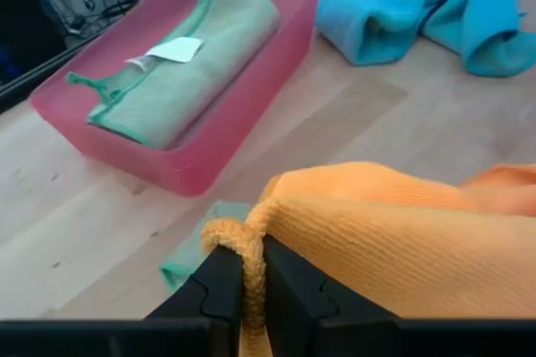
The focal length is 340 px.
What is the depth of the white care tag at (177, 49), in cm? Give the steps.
Real size: about 4.9 cm
Endpoints: (149, 49), (198, 49)
Size in the image = 198 - 149 = 49 px
Distance = focal length * real size / size in the image = 340 * 4.9 / 49 = 34.0 cm
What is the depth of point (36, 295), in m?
0.27
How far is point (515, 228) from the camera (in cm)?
14.3
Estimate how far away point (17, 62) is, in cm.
216.9
